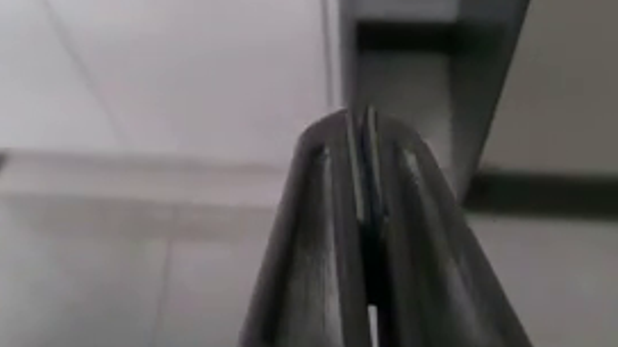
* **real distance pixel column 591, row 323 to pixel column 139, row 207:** 67.3 cm
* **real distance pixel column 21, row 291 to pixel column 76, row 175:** 18.6 cm
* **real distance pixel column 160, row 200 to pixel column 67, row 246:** 15.1 cm
